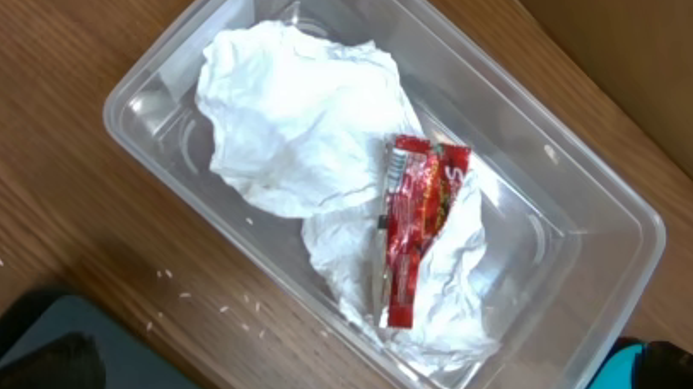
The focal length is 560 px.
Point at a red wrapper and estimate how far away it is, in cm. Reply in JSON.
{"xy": [427, 166], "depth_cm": 39.8}
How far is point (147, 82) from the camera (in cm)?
31.4
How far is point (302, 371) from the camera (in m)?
0.395
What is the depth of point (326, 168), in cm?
39.7
